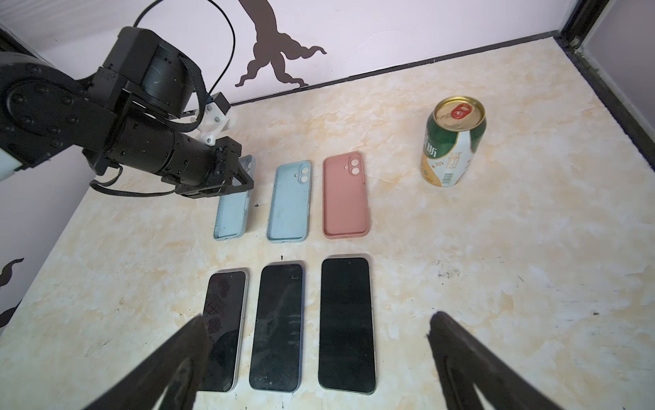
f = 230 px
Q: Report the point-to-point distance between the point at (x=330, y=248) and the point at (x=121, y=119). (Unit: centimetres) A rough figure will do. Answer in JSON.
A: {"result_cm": 29}
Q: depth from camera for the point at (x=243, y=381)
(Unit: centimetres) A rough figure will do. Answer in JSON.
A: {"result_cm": 31}
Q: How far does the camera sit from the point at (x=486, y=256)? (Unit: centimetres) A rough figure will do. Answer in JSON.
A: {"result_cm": 30}
